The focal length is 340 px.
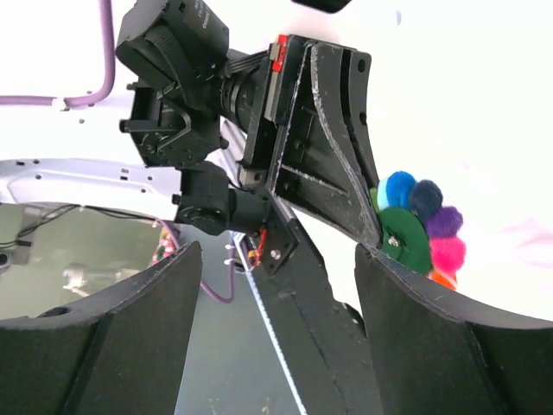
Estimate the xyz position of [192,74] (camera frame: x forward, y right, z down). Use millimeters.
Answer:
(246, -65, -99)

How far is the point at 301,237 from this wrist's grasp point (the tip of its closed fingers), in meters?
0.304

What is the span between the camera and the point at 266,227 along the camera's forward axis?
51.3cm

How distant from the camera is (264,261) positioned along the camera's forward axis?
1.645 ft

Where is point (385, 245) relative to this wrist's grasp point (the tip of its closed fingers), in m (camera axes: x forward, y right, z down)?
(0.036, 0.059, 0.003)

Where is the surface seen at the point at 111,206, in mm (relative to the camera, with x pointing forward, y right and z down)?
(412, -206, -4)

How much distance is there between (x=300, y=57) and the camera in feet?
0.655

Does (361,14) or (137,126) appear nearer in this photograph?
(137,126)

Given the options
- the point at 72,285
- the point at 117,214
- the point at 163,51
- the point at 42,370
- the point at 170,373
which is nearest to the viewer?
the point at 42,370

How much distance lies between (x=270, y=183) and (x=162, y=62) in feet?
0.378

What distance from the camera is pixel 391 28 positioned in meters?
0.389

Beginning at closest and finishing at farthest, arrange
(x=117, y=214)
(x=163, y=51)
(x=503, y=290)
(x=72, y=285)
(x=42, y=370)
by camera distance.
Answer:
(x=42, y=370) → (x=163, y=51) → (x=503, y=290) → (x=117, y=214) → (x=72, y=285)

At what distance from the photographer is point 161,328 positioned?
0.097m

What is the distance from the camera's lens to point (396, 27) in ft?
1.261

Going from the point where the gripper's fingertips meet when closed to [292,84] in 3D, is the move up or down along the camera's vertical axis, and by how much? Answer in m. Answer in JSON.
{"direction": "up", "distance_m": 0.093}

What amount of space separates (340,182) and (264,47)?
552 millimetres

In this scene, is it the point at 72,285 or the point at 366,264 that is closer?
the point at 366,264

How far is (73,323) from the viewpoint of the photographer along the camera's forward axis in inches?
2.44

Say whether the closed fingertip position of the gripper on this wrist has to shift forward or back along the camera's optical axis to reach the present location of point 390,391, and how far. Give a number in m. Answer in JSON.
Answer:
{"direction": "back", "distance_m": 0.050}

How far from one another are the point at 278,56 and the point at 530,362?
193mm

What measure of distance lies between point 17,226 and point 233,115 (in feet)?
2.276

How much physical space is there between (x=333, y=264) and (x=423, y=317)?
31.7 cm

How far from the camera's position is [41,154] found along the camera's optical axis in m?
0.317

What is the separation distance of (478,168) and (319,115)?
6.81 inches

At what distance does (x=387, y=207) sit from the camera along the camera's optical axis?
184 mm

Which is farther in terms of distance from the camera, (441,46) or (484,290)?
(441,46)

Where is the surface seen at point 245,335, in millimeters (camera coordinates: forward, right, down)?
(505, -52, 188)
